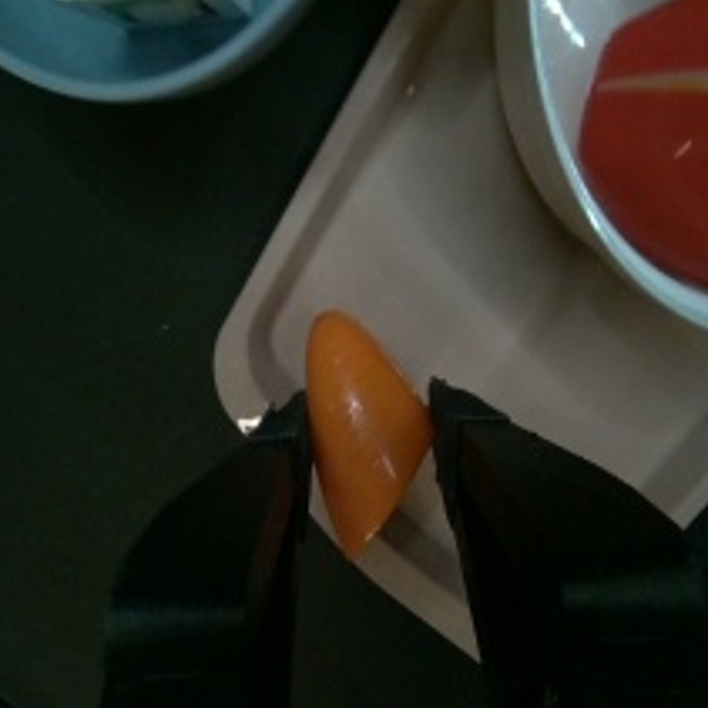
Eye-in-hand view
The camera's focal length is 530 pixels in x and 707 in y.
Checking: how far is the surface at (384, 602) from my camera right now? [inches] That's 7.9 in.
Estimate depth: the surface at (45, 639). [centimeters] 21.0 cm from the camera.
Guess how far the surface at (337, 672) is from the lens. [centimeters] I'd say 20.9 cm.
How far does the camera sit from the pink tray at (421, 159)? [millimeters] Somewhere near 166 mm.
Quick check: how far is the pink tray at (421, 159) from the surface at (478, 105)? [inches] Straight line: 0.8 in.
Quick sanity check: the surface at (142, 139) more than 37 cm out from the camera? No.
